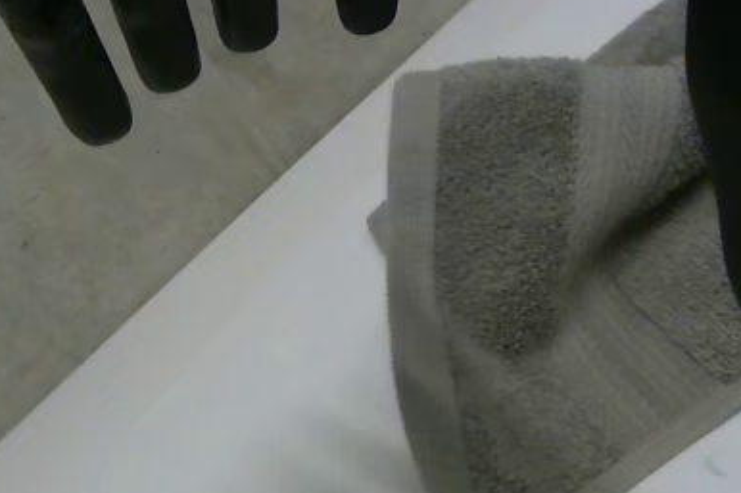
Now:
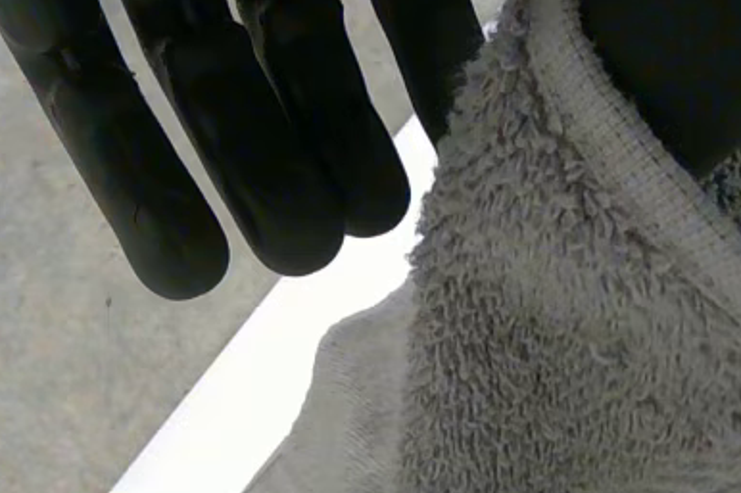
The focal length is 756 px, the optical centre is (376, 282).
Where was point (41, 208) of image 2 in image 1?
out of view
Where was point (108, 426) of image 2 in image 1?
[6, 375]
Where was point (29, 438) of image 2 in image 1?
out of view
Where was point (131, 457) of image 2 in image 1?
[26, 410]
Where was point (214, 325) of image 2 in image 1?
[131, 284]
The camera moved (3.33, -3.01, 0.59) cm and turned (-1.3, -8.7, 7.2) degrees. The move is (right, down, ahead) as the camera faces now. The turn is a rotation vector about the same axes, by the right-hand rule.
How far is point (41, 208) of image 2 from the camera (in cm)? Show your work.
Match in image 1: out of view, so can't triangulate
Depth by eye ≈ 58.9 cm
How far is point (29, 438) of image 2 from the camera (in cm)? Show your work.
Match in image 1: out of view, so can't triangulate
Depth by eye ≈ 59.7 cm
